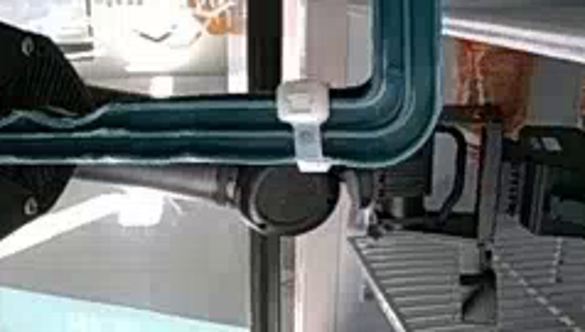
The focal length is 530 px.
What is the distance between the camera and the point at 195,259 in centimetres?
71.5

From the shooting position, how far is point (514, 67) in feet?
1.49

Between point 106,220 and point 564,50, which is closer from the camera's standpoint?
point 564,50

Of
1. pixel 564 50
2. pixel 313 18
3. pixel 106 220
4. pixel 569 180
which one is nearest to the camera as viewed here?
pixel 564 50

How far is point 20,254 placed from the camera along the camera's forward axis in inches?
29.99

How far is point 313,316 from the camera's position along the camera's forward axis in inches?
27.07

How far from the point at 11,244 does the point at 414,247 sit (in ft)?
1.86

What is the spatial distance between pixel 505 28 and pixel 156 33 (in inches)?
19.43

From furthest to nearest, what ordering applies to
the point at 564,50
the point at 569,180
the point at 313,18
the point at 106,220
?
the point at 106,220, the point at 313,18, the point at 569,180, the point at 564,50

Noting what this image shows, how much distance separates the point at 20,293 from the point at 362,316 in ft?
1.65

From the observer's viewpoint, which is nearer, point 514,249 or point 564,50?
point 564,50

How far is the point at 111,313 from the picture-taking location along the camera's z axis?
76.1 centimetres

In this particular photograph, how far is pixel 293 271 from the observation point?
2.266ft

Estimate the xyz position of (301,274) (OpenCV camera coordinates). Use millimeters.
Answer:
(9, 134, 675)

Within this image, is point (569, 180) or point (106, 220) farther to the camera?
point (106, 220)

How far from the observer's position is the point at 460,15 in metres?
0.34

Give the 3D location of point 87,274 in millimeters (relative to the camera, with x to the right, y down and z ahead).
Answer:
(-293, 154, 751)

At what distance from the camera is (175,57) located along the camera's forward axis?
66.0 cm

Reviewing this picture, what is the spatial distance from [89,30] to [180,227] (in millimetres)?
284

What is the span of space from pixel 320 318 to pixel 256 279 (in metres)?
0.10

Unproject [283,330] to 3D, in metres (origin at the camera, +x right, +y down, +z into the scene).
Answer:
(-0.013, 0.215, 0.712)

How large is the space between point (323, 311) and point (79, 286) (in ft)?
1.16

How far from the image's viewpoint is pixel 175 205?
0.70 meters
